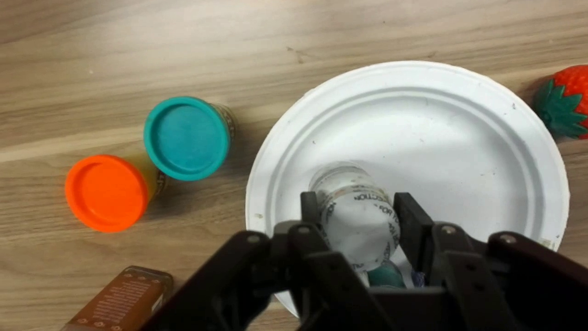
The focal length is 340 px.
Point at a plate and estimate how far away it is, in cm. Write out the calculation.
Location: (459, 156)
Edge pixels: (262, 143), (562, 159)
Span in the image = √((562 - 262)² + (159 - 143)²) = 300 px
Real span ≈ 19.4 cm
Distance from the camera = focal length × real span / span in the image = 340 × 19.4 / 300 = 22.0 cm
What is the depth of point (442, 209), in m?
0.251
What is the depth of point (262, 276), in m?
0.115
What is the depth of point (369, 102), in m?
0.224
